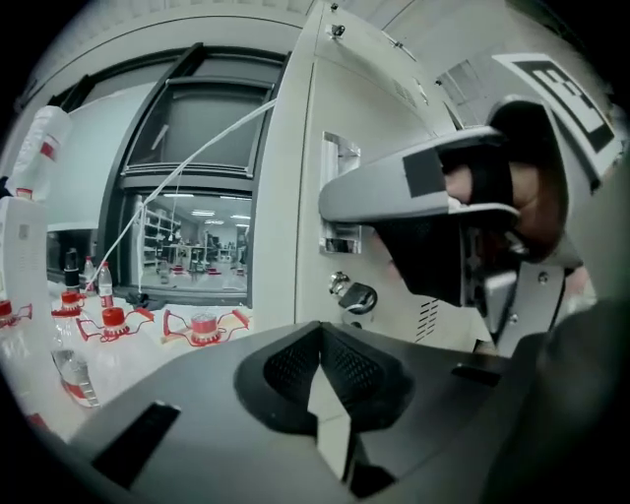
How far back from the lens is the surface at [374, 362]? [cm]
5.8
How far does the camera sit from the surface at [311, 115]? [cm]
11.3
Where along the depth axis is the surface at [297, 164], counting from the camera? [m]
0.114
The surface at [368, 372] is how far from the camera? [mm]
60
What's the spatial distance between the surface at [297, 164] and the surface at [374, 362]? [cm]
14.4
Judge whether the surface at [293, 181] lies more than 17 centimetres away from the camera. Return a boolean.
False
